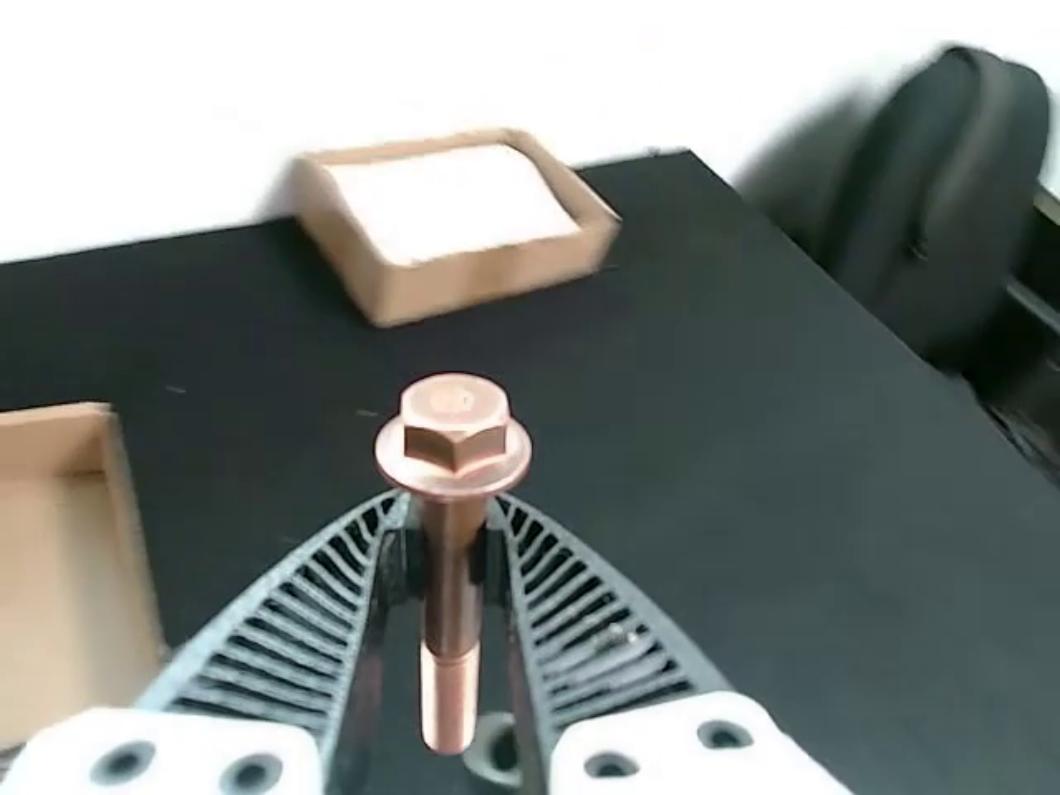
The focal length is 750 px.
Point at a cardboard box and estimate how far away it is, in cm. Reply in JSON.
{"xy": [391, 293], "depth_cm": 45.3}
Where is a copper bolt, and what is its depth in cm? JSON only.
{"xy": [454, 448], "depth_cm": 10.9}
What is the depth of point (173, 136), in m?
0.421
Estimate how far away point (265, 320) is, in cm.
45.0
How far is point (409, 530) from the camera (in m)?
0.121
